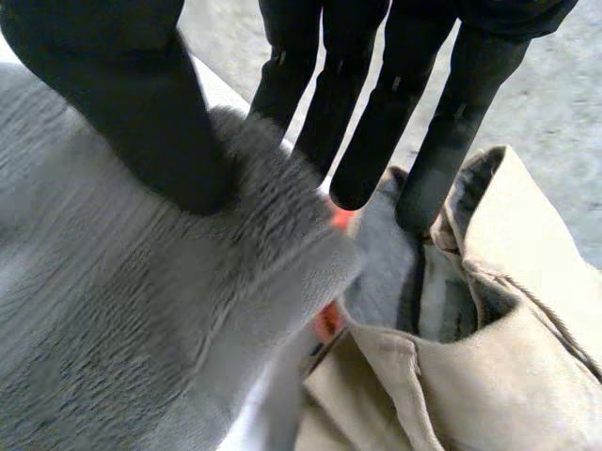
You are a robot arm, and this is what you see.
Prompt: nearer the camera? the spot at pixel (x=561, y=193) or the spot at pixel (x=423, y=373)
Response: spot at pixel (x=423, y=373)

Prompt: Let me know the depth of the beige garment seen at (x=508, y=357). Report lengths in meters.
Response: 0.099

